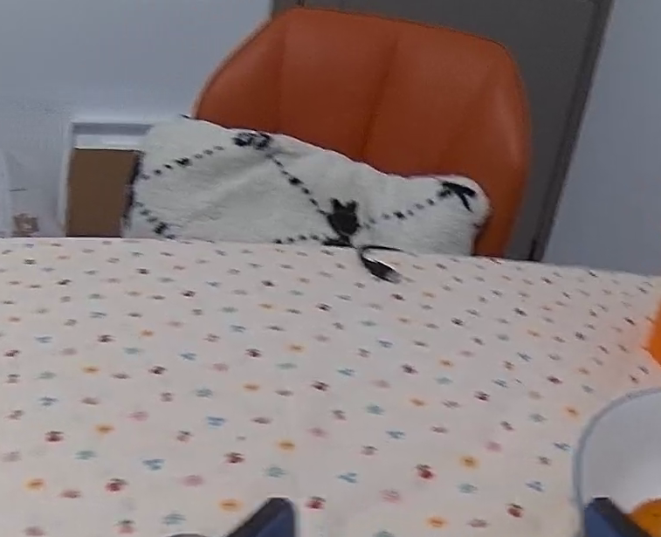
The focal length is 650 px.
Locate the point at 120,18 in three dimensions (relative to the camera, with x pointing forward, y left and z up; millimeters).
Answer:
(1520, 549, 640)

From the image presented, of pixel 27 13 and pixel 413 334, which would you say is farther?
pixel 27 13

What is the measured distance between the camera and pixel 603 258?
1.58 metres

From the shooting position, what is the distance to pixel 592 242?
1.64 m

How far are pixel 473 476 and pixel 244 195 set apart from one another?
595 millimetres

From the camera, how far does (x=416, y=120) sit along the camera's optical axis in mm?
916

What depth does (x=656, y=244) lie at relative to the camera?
136.1cm

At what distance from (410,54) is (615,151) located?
88.5 centimetres

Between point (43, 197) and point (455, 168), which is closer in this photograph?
point (455, 168)

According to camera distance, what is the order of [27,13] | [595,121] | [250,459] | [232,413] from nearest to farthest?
[250,459], [232,413], [27,13], [595,121]

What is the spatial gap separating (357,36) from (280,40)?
114 mm

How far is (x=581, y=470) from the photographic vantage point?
245 millimetres

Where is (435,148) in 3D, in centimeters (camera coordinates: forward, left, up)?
(90.6, -14.4, 17.1)

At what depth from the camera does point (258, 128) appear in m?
0.93

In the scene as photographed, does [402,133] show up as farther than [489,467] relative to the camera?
Yes

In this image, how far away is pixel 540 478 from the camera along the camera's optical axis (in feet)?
0.96

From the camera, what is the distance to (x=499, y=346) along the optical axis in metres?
0.41

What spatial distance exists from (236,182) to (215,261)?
14.65 inches

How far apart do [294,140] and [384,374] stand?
55.1cm

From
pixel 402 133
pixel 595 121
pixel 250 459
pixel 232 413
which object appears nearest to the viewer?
pixel 250 459

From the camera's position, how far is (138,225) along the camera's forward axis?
0.85 m

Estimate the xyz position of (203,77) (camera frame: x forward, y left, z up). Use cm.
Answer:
(162.1, 33.9, 49.6)

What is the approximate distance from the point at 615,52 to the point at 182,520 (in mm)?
1710
